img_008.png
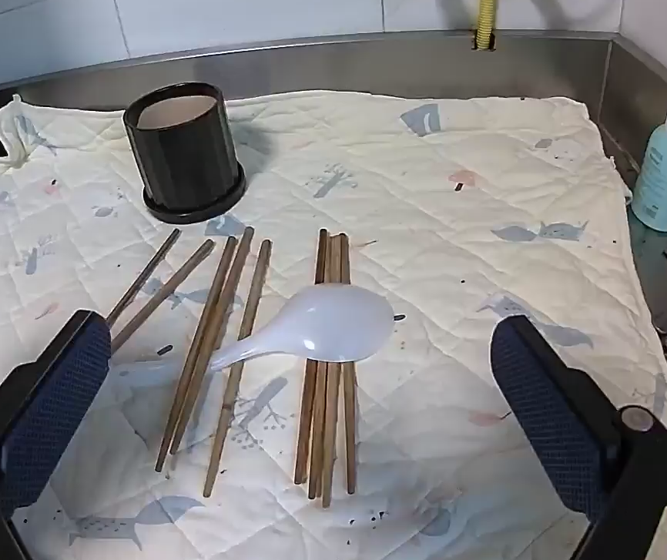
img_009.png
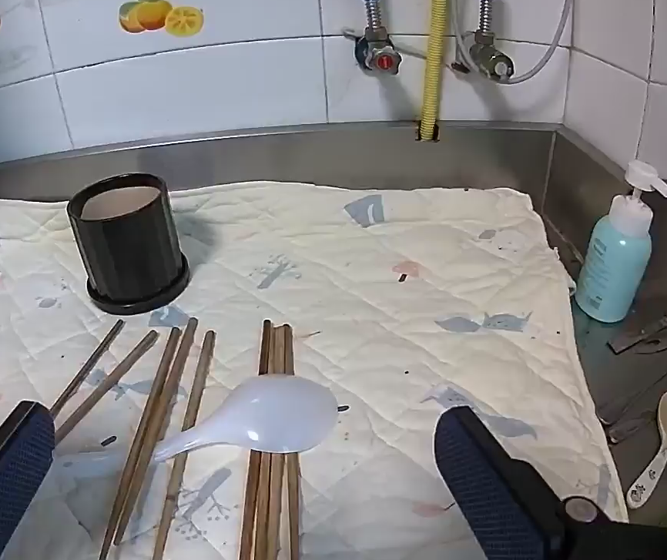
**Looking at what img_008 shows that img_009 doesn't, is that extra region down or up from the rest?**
down

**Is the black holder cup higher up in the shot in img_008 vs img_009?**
yes

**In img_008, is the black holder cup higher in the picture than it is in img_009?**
yes

